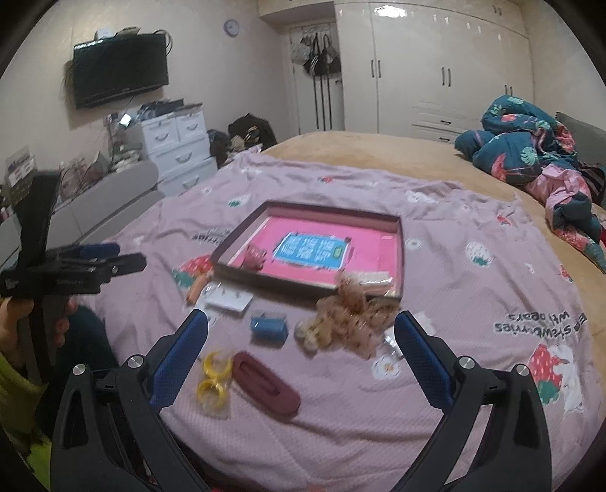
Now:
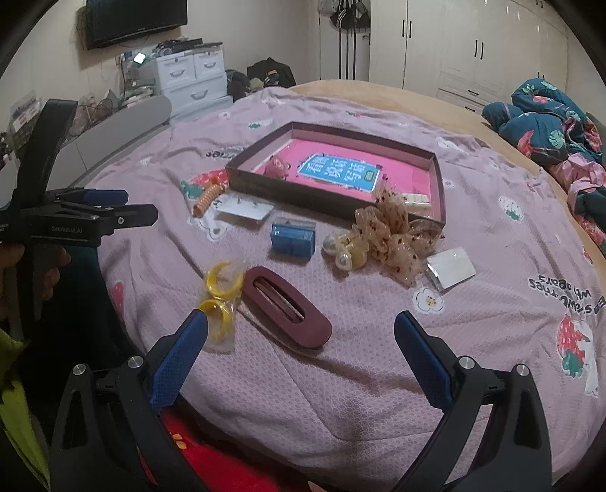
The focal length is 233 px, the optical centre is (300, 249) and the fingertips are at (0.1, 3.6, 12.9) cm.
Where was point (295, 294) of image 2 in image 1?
[272, 375]
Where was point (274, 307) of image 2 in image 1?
[257, 384]
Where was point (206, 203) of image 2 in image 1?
[196, 292]
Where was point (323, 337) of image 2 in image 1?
[294, 406]
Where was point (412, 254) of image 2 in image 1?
[368, 333]
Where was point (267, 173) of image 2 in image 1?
[245, 263]
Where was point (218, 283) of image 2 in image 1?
[213, 365]
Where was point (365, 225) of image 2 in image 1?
[325, 315]
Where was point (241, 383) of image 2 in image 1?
[237, 439]
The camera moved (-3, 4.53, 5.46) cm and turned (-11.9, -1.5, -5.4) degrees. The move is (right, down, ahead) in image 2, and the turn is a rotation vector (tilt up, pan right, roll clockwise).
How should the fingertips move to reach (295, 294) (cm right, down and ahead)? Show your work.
In image 1: (272, 375)
Lens distortion: too large to triangulate
Depth ~ 18.8 cm
Right of the camera ~ -0.4 cm
Down from the camera ~ 3.8 cm
Offset = (right, down, depth) - fingertips = (-0.4, 3.8, 18.8) - (0.1, 3.6, 12.9) = (-0.5, 0.2, 5.9) cm
Would closing now pinch that exact spot? no
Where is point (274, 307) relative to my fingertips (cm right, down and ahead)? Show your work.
In image 1: (257, 384)
Lens distortion: too large to triangulate
Depth ~ 18.5 cm
Right of the camera ~ -2.2 cm
Down from the camera ~ 4.8 cm
Offset = (right, down, depth) - fingertips = (-2.2, 4.8, 18.5) - (0.1, 3.6, 12.9) = (-2.3, 1.2, 5.6) cm
Would closing now pinch that exact spot? no
